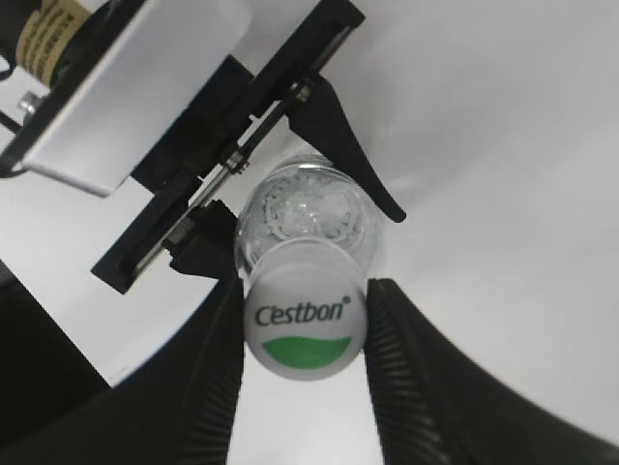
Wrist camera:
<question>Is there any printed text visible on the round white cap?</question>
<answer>Yes, there is printed text on the cap.</answer>
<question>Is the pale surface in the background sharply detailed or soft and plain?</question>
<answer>The pale background surface looks soft and plain, with little detail.</answer>
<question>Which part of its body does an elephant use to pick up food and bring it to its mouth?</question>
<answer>An elephant uses its trunk to pick up food.</answer>
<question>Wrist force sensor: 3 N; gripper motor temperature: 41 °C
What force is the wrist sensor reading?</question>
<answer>3 N</answer>
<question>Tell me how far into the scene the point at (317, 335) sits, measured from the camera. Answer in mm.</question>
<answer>114 millimeters</answer>
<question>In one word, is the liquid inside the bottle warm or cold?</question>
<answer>Can't tell; a photo doesn't show temperature.</answer>
